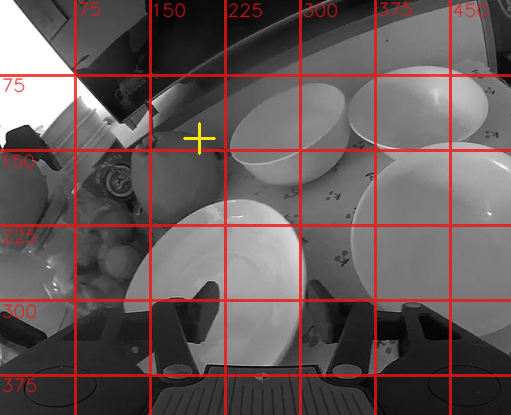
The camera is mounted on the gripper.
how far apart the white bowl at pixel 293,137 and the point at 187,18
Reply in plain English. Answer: Estimated: 15.9 centimeters.
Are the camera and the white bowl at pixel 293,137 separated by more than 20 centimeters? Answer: Yes
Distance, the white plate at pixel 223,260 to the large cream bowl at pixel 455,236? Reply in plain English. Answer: Just about 18.1 centimeters.
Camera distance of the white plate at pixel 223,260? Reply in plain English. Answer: Depth: 24.1 centimeters.
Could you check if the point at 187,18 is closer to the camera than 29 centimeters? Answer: Yes
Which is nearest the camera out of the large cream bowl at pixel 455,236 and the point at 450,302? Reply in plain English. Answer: Pretty sure it's the point at 450,302.
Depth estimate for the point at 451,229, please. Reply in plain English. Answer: I'd estimate 15.7 centimeters.
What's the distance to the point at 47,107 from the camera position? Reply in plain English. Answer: Close to 38.5 centimeters.
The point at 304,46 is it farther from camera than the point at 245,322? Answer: Yes
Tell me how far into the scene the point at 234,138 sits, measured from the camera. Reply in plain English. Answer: I'd estimate 27.3 centimeters.
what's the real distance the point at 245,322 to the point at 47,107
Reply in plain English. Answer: It's about 48.0 centimeters.
